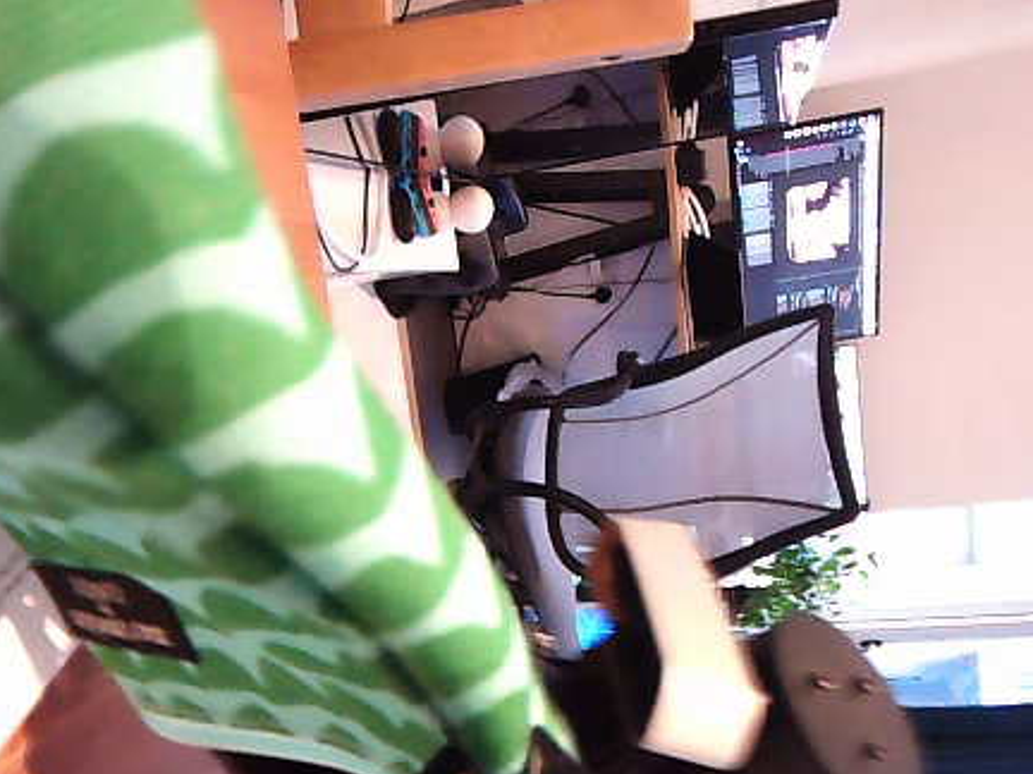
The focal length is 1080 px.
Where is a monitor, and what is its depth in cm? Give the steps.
Pixel: (811, 177)
Edge pixels: (735, 224), (878, 224)
Size in pixels = 878 − 735 = 143 px
Actual size ≈ 37.8 cm
Depth = focal length × actual size ÷ size in pixels = 1080 × 37.8 ÷ 143 = 285.5 cm
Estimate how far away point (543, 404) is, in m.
2.162
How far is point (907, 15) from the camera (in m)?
3.043
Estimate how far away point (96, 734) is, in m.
0.305
